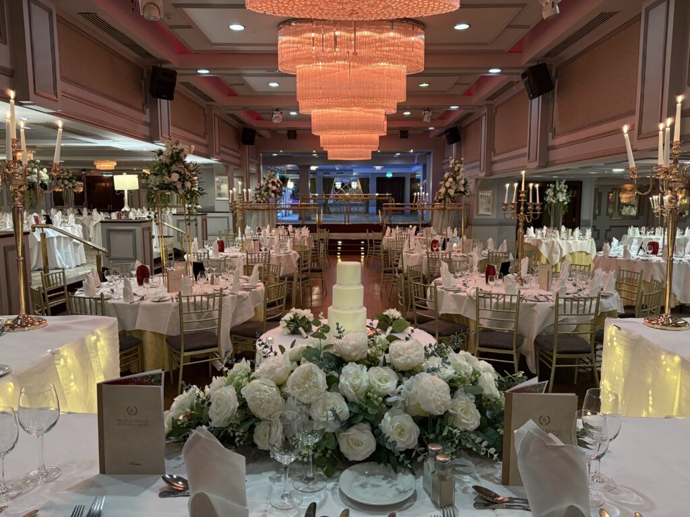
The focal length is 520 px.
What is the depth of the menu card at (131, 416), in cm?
123.9
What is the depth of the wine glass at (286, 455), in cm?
105.4
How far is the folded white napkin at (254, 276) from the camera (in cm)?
558.0
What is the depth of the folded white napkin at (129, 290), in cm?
465.2
